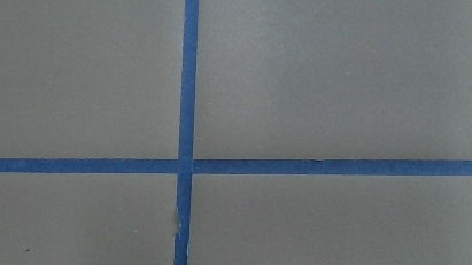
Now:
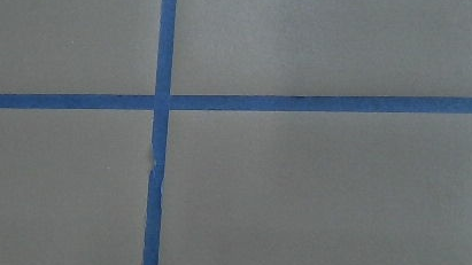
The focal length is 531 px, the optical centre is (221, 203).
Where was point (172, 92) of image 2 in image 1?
[195, 156]
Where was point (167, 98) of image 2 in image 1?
[190, 162]
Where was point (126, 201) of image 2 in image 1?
[154, 262]
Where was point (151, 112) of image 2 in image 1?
[175, 176]
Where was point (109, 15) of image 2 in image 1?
[131, 81]
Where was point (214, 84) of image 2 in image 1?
[234, 148]
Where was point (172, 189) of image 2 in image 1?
[198, 251]
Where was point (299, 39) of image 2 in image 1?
[315, 104]
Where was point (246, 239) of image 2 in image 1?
out of view
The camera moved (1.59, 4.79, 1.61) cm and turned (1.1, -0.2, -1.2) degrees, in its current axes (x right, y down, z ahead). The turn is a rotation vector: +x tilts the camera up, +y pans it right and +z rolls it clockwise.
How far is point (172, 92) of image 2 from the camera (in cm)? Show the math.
Same point in image 1: (195, 156)
Lens distortion: small
Without the rotation = (195, 156) rotated by (-1.1, 0.2, 1.2) degrees = (198, 166)
Parallax in y = 166 - 92 = 74 px
Pixels from centre = 166 - 203 = -37 px
Depth = (focal length × move down - pixels from centre × move ahead) / parallax = (531 × 4.79 - (-37) × 1.61) / 74 = (2543.49 - (-59.57)) / 74 = 2603.06 / 74 = 35.2 cm
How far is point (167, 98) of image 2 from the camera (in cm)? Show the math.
Same point in image 1: (190, 162)
Lens distortion: small
Without the rotation = (190, 162) rotated by (-1.1, 0.2, 1.2) degrees = (193, 172)
Parallax in y = 172 - 98 = 74 px
Pixels from centre = 172 - 203 = -31 px
Depth = (focal length × move down - pixels from centre × move ahead) / parallax = (531 × 4.79 - (-31) × 1.61) / 74 = (2543.49 - (-49.91)) / 74 = 2593.4 / 74 = 35.0 cm
